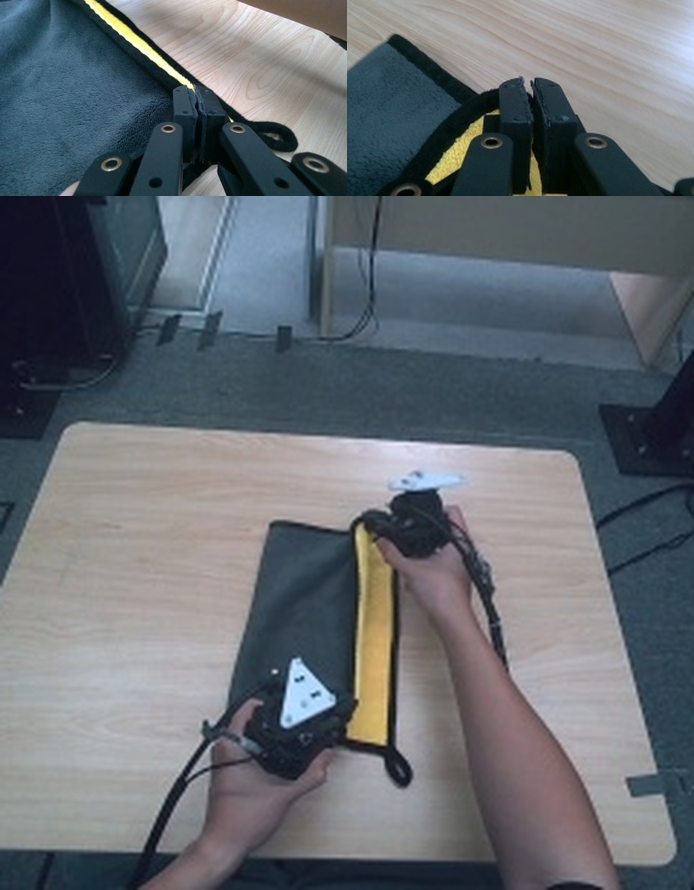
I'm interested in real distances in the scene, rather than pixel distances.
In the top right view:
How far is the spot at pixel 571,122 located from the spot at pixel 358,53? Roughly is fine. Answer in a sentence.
The distance of the spot at pixel 571,122 from the spot at pixel 358,53 is about 199 millimetres.
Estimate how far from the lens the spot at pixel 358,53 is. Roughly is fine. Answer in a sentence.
Seen from the camera, the spot at pixel 358,53 lies at a depth of 206 millimetres.
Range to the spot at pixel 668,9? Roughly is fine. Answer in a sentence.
The distance from the camera to the spot at pixel 668,9 is 210 millimetres.
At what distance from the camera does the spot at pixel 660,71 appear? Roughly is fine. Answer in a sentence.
Measured from the camera, the spot at pixel 660,71 is 178 millimetres away.
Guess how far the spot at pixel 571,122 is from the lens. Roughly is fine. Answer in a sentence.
The z-distance from the camera to the spot at pixel 571,122 is 78 millimetres.
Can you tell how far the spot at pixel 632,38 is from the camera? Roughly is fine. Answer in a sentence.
The depth of the spot at pixel 632,38 is 196 millimetres.
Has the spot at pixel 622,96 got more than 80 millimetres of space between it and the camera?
Yes
